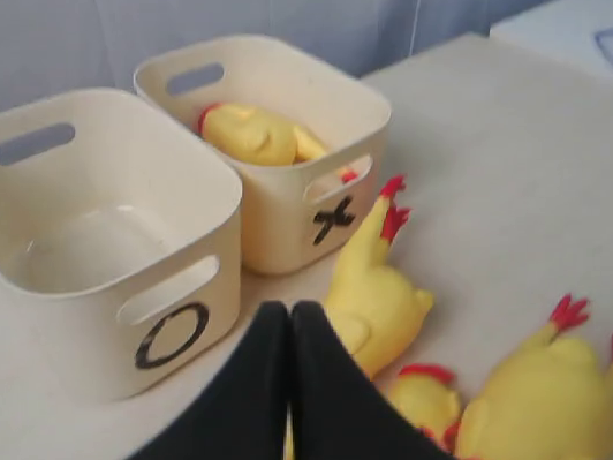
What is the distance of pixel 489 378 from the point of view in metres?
0.438

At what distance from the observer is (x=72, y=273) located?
535mm

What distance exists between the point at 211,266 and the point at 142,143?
6.81 inches

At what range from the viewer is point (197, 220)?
1.732 feet

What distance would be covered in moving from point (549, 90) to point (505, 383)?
0.550 m

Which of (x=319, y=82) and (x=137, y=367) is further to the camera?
(x=319, y=82)

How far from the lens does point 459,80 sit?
842 mm

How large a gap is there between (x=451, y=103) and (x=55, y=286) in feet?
1.832

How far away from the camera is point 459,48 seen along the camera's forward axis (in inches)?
36.32

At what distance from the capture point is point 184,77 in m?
0.650

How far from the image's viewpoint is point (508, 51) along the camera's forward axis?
0.918 m

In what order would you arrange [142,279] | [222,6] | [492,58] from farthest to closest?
1. [492,58]
2. [222,6]
3. [142,279]

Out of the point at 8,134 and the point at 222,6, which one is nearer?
the point at 8,134

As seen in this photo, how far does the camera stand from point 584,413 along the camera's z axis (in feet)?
1.269

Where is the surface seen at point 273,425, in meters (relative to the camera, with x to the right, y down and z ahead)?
(-0.004, 0.026, 0.077)

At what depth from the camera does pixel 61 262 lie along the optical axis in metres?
0.546

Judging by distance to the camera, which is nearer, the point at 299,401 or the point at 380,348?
the point at 299,401

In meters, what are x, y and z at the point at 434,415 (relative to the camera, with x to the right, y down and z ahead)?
(0.091, 0.132, 0.422)

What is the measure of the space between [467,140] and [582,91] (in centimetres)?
22.8

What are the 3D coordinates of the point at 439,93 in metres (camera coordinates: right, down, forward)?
(0.190, -0.195, 0.810)

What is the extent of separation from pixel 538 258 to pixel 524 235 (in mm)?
32

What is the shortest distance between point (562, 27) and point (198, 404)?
1014mm

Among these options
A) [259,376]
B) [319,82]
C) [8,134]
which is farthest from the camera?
[319,82]
